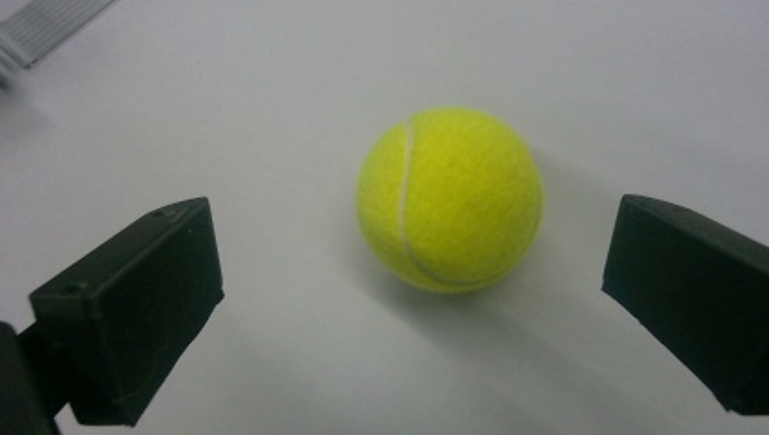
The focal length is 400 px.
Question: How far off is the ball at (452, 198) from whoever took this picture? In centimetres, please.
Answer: 11.3

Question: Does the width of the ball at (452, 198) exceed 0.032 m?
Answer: Yes

